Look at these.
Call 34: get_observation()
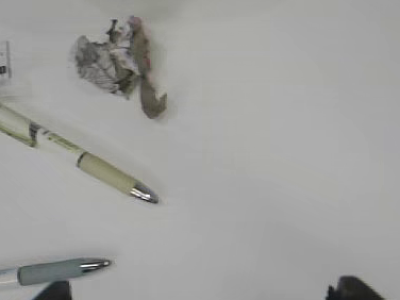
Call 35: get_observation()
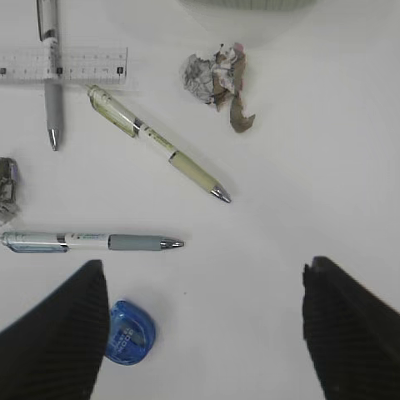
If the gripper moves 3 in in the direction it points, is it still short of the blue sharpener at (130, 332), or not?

yep

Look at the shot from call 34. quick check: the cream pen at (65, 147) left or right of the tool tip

left

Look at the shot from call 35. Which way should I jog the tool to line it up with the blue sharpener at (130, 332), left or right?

left

